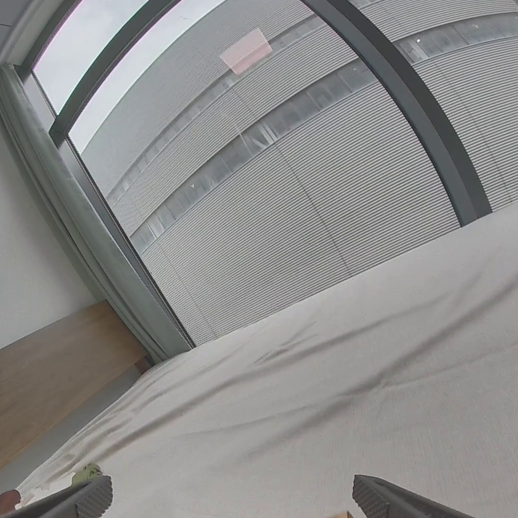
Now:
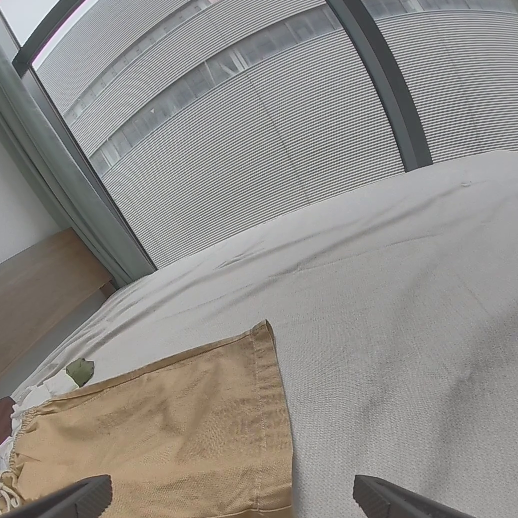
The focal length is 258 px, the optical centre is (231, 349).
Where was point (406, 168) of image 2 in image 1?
[462, 221]
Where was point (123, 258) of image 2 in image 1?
[159, 334]
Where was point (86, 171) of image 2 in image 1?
[122, 245]
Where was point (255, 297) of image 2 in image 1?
[317, 432]
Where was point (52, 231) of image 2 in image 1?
[87, 303]
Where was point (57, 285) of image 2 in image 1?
[88, 361]
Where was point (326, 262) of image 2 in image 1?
[423, 374]
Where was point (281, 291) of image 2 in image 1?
[360, 429]
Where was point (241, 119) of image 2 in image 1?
[279, 184]
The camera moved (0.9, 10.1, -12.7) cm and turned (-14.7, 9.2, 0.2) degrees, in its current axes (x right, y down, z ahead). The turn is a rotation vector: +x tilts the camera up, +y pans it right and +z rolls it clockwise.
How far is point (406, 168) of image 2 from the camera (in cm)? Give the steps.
In image 1: (462, 221)
Lens distortion: too large to triangulate
Estimated depth ≈ 78.3 cm
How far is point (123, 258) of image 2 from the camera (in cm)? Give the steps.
In image 1: (159, 334)
Lens distortion: too large to triangulate
Estimated depth ≈ 128.6 cm
